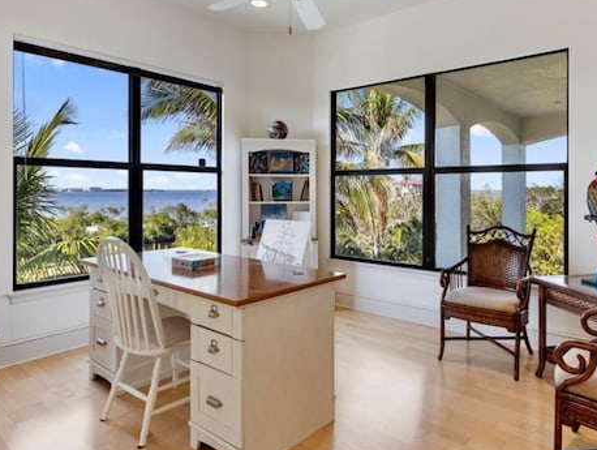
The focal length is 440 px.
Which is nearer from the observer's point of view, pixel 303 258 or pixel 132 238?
pixel 303 258

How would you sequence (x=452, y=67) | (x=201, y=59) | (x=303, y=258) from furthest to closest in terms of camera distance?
(x=201, y=59)
(x=452, y=67)
(x=303, y=258)

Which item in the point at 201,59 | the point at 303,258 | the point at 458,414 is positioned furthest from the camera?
the point at 201,59

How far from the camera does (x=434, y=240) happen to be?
4.17 metres

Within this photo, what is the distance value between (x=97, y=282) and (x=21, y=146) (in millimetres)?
1341

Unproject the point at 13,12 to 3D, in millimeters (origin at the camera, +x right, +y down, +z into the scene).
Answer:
(-2076, -1568, 3333)

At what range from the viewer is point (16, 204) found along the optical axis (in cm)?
352

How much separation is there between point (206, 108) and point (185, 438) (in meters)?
3.38

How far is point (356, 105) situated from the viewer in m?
4.68

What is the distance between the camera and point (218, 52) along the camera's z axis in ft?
15.5

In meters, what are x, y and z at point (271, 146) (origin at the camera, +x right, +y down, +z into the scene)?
(-0.28, -0.87, 4.84)

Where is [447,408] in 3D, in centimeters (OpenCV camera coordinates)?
(89, 108, 261)

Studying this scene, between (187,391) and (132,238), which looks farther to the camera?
(132,238)

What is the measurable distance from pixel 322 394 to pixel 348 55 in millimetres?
3548

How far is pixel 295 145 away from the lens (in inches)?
190

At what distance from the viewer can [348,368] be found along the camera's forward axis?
3246 millimetres

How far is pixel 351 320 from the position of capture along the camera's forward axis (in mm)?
4406

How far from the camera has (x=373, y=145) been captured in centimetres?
459

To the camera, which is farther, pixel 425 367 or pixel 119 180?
pixel 119 180

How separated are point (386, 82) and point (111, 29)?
8.46ft

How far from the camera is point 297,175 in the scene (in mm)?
4884

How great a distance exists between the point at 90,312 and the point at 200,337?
4.09ft

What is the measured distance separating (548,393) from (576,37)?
2.59 m
